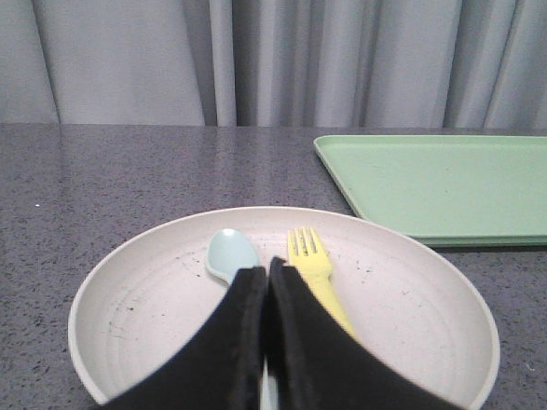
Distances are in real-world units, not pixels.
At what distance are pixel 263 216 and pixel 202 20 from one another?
376mm

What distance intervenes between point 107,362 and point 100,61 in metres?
0.484

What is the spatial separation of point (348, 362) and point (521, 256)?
30.4 centimetres

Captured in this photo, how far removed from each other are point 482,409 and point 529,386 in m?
0.032

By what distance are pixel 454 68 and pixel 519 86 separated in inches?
3.91

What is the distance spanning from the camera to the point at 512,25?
642 mm

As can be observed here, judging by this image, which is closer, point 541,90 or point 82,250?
point 82,250

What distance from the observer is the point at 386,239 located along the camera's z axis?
30.2 centimetres

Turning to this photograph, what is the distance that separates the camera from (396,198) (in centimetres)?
41.8

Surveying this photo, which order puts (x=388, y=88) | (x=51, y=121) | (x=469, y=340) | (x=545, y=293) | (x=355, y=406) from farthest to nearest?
(x=388, y=88) → (x=51, y=121) → (x=545, y=293) → (x=469, y=340) → (x=355, y=406)

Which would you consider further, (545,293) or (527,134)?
(527,134)

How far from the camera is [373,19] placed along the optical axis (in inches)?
24.94

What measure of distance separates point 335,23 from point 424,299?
45.2 centimetres

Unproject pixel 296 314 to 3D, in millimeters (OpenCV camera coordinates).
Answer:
(5, 22, 93)

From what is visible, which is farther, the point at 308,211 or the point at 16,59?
the point at 16,59

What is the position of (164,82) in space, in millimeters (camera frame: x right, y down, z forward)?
(-147, -165, 609)

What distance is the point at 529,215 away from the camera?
1.258 ft

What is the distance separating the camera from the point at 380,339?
0.242 meters

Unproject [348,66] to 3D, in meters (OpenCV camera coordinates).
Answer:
(0.105, -0.193, 0.636)

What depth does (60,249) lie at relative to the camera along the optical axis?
0.316 m

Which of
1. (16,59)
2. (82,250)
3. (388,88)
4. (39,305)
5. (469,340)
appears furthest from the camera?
(388,88)

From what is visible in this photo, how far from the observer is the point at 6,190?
40.5 centimetres

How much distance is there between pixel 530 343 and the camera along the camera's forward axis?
248mm
